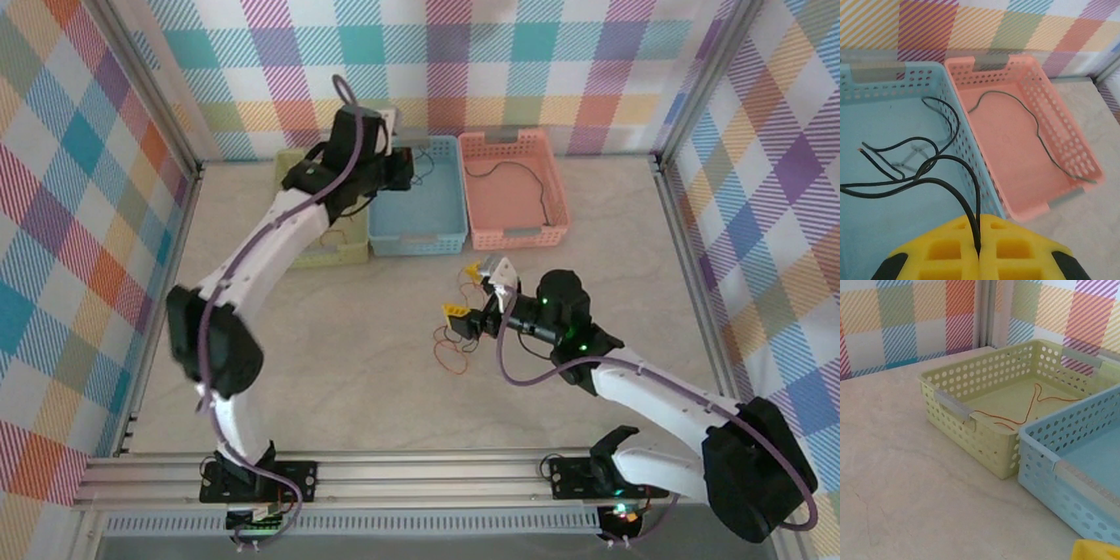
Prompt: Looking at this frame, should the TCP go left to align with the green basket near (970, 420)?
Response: no

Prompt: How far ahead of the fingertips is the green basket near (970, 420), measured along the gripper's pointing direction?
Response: 30.1 cm

